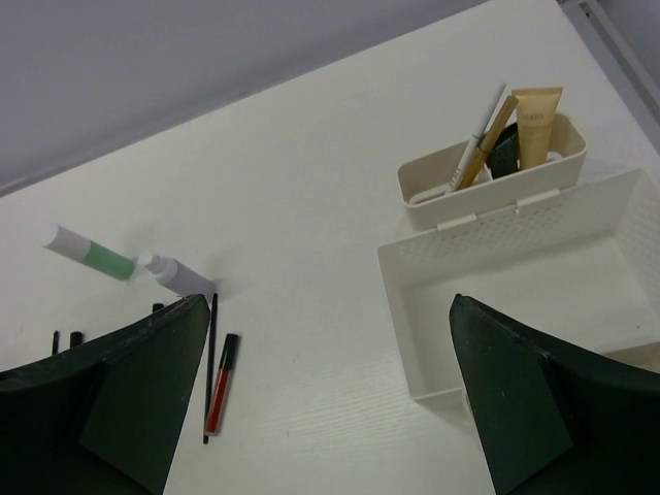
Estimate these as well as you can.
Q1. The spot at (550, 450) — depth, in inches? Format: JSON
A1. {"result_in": 3.2}

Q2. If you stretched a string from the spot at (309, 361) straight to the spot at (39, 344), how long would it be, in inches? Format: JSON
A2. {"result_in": 15.8}

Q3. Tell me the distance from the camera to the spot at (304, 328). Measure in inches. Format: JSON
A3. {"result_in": 16.8}

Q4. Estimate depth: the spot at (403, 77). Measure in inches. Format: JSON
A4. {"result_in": 20.7}

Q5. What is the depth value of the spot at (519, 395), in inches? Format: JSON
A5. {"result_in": 3.7}

